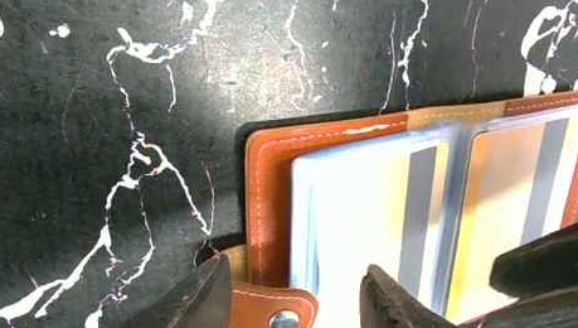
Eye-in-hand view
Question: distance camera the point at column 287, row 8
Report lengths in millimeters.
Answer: 160 mm

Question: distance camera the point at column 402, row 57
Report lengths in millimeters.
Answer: 182 mm

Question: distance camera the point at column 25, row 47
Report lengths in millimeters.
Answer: 138 mm

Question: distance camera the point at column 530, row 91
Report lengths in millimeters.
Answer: 211 mm

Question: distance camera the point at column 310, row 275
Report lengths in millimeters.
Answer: 191 mm

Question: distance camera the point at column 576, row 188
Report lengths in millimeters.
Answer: 235 mm

